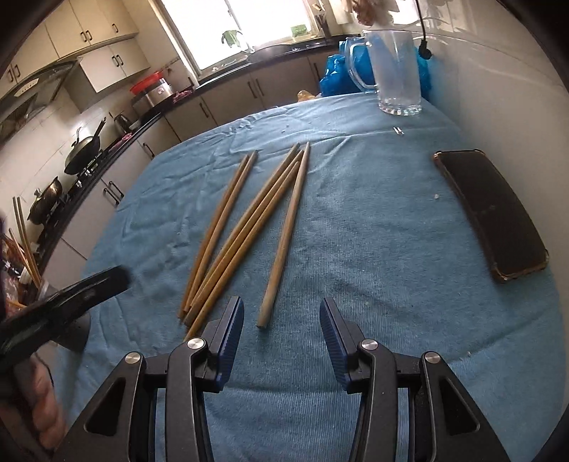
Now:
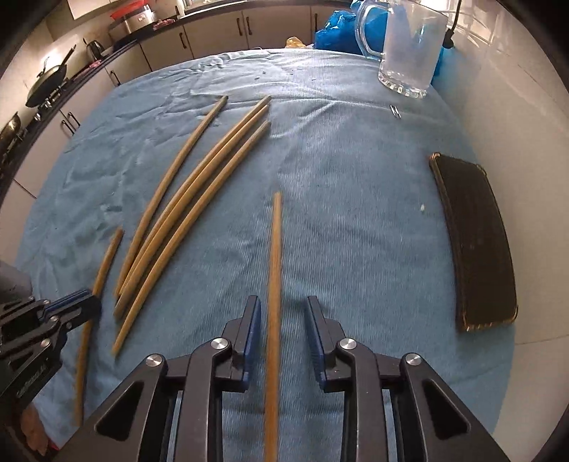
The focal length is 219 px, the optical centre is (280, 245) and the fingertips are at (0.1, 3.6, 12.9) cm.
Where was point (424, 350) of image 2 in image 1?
[470, 305]
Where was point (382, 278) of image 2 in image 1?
[416, 254]
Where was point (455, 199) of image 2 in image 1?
[461, 181]
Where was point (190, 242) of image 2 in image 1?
[253, 256]
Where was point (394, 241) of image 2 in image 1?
[418, 225]
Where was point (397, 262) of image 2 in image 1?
[425, 240]
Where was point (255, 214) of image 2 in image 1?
[304, 228]
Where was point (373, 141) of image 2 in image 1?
[386, 158]
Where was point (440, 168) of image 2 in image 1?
[444, 163]
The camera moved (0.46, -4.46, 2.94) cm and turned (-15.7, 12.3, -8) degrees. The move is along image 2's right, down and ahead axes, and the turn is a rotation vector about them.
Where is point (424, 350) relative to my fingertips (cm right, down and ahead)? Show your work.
Match in image 1: (470, 305)
Lens distortion: large, but it has little effect on this depth
Without the rotation = (470, 305) rotated by (15.7, -12.3, 8) degrees = (389, 258)
Shift in y = 258 - 350 = -92 px
Pixels from centre = 258 - 245 = 13 px
Depth = (focal length · move down - pixels from centre · move ahead) / shift = (219 · (-4.46) - 13 · 2.94) / (-92) = (-976.74 - 38.22) / (-92) = -1014.96 / (-92) = 11.0 cm
Right of the camera ≈ 9.6 cm
Down from the camera ≈ 7.0 cm
Offset = (right, down, depth) - fingertips = (9.6, 7.0, 11.0) - (0.1, 3.6, 12.9) = (9.5, 3.4, -1.9) cm
Between the fingers? no
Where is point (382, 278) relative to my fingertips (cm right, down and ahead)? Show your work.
Match in image 1: (416, 254)
Lens distortion: large, but it has little effect on this depth
Without the rotation = (416, 254) rotated by (15.7, -12.3, 8) degrees = (361, 210)
Shift in y = 210 - 278 = -68 px
Pixels from centre = 210 - 245 = -35 px
Depth = (focal length · move down - pixels from centre · move ahead) / shift = (219 · (-4.46) - (-35) · 2.94) / (-68) = (-976.74 - (-102.9)) / (-68) = -873.84 / (-68) = 12.9 cm
Right of the camera ≈ 6.6 cm
Down from the camera ≈ 2.1 cm
Offset = (right, down, depth) - fingertips = (6.6, 2.1, 12.9) - (0.1, 3.6, 12.9) = (6.5, -1.5, 0.0) cm
Between the fingers? no
